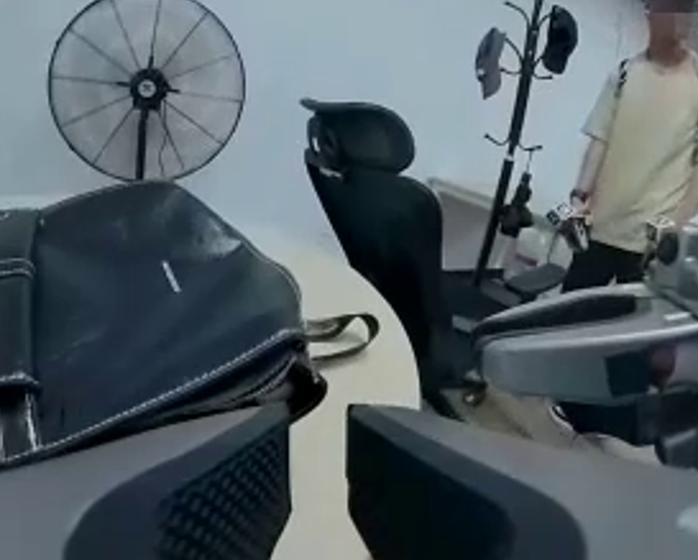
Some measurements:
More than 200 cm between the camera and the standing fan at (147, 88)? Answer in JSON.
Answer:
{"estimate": false}
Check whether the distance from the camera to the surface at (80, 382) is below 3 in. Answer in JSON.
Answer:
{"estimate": false}
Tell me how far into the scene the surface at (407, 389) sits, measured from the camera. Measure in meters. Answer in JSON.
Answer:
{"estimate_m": 0.398}
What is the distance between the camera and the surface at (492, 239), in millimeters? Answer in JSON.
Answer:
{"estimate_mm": 1682}
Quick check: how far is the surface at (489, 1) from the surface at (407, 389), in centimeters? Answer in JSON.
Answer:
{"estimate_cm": 250.8}
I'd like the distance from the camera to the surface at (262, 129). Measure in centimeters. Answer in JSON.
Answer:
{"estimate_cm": 173.9}
